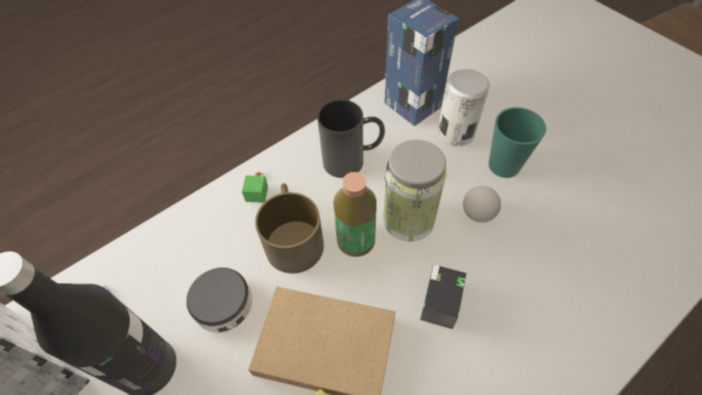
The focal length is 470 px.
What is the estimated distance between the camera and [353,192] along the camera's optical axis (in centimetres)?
58.7

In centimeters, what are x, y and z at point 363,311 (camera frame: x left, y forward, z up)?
(-1.6, 62.3, -15.1)

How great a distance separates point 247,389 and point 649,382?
112.5cm

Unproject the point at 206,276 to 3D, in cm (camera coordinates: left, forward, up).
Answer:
(20.1, 65.4, -11.0)

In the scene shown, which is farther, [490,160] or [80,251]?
[80,251]

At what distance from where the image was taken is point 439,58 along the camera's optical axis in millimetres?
751

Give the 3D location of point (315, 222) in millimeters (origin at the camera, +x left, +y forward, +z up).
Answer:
(54, 708, -38)

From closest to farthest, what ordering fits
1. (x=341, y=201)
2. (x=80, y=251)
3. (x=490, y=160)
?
(x=341, y=201) → (x=490, y=160) → (x=80, y=251)

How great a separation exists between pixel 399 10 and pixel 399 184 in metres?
0.297

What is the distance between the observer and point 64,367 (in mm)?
560

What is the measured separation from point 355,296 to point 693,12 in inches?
53.29

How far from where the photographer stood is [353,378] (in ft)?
1.890

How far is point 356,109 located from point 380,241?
0.208 m

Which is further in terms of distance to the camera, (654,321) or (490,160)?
(490,160)

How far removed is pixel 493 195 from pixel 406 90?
0.783ft

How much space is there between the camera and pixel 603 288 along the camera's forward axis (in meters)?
0.667

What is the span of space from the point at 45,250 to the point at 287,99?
968 millimetres

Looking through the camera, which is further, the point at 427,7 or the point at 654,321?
the point at 427,7

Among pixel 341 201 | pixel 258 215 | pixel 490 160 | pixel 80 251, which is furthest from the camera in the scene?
pixel 80 251

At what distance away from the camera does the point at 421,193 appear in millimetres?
603

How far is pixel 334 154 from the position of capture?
0.734m

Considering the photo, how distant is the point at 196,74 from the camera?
6.306 ft

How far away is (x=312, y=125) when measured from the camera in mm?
853
